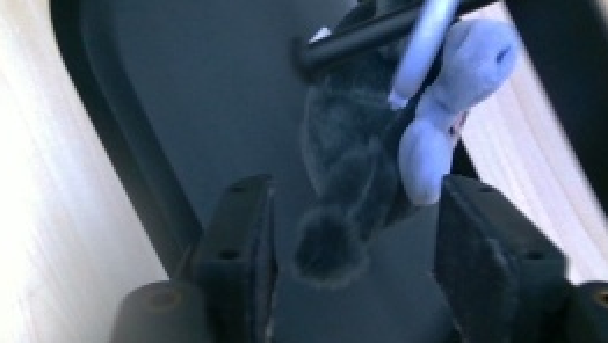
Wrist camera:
sensor-to-point at 544,177 distance (millimeters): 264
range to the point at 265,230 (millimeters): 89
estimated depth of the point at 370,288 (millimeters): 263
Distance (the point at 384,297, the point at 293,91) (millimeters): 119
the point at 219,267 camera distance (millimeters): 72
the point at 293,91 depth (millimeters): 271
the point at 384,297 camera distance (millimeters): 263
the point at 17,207 z-depth (millimeters): 278
